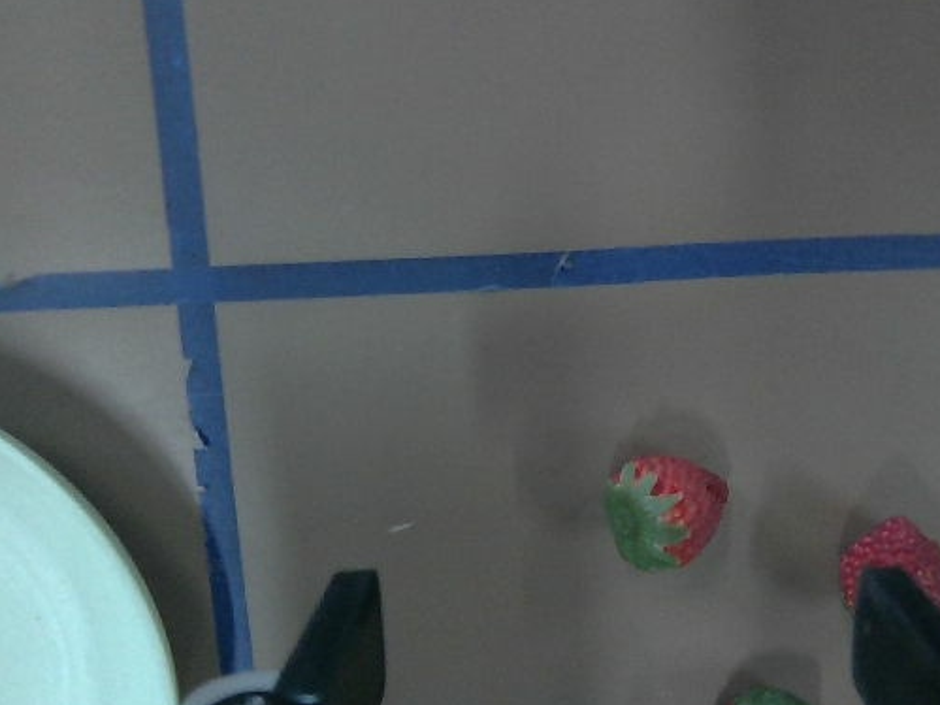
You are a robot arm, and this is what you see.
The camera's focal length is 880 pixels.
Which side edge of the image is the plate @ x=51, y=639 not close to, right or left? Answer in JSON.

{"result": "right"}

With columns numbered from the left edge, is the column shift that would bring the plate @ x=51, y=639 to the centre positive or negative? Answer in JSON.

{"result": "positive"}

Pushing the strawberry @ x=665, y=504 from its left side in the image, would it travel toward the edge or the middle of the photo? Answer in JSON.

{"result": "the edge"}

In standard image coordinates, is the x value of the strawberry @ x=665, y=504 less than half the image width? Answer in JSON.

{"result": "no"}

